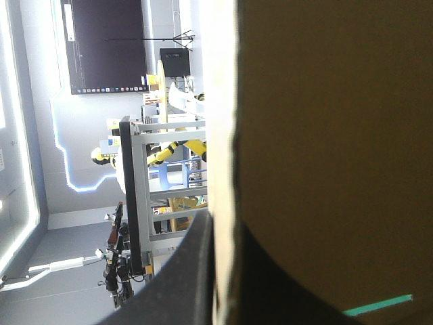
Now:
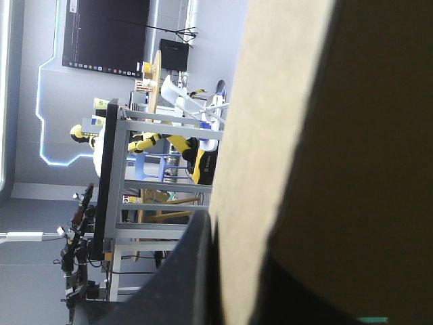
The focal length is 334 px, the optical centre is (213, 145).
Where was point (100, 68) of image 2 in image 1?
[108, 89]
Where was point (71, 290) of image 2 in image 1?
[119, 307]
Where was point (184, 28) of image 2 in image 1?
[180, 33]
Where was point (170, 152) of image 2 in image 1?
[191, 157]
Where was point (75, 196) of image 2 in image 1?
[107, 216]
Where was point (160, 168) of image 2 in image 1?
[183, 174]
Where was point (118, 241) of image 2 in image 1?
[155, 253]
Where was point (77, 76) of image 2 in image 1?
[88, 101]
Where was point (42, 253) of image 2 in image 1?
[88, 277]
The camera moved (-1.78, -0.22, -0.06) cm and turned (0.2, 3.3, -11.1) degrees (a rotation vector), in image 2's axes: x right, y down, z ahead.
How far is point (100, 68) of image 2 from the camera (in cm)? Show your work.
Same point in image 1: (108, 89)
Lens distortion: small
Corrected for the turn = (108, 89) rotated by (-0.2, -3.3, 11.1) degrees = (100, 68)
Shift in x = 100 - 100 = 0 px, too small to triangulate
Estimated depth: about 570.0 cm
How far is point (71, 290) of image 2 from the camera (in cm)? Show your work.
Same point in image 1: (119, 307)
Lens distortion: small
Corrected for the turn = (119, 307) rotated by (-0.2, -3.3, 11.1) degrees = (67, 288)
Shift in x = 67 - 71 = -4 px, too small to triangulate
Estimated depth: about 192.8 cm
